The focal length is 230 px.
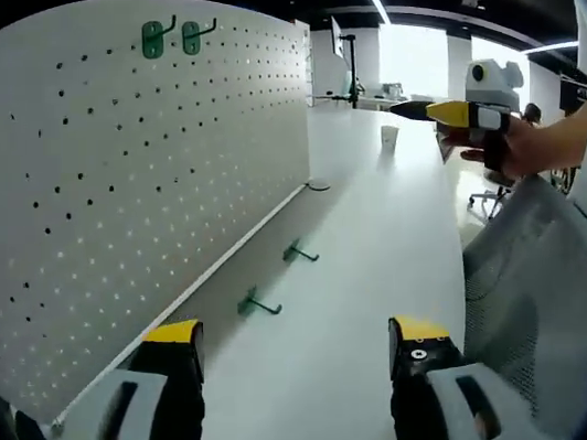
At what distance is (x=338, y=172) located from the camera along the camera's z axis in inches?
24.23

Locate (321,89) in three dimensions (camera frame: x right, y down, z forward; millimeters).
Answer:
(616, -2840, 4519)

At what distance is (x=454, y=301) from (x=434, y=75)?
5.591 m

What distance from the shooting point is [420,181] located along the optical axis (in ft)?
1.806

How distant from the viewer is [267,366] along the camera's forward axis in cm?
20.7

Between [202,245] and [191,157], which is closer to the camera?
[191,157]

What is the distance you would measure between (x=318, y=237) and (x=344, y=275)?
0.092 metres

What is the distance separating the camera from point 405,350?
75 mm

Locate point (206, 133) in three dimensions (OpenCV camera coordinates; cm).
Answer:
(-10.7, -10.5, 25.9)

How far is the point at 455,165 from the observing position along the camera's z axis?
290.6cm

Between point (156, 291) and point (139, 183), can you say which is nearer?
point (139, 183)

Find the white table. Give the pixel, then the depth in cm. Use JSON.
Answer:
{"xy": [367, 231], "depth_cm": 39.0}

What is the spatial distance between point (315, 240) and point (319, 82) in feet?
16.741

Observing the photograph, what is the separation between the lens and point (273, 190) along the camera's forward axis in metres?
0.431

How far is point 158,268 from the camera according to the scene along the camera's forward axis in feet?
0.783

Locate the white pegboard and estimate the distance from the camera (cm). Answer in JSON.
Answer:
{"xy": [125, 175], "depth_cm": 17.9}

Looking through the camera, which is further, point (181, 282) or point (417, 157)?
point (417, 157)

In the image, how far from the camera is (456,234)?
35.8 cm

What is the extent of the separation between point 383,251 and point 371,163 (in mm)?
396
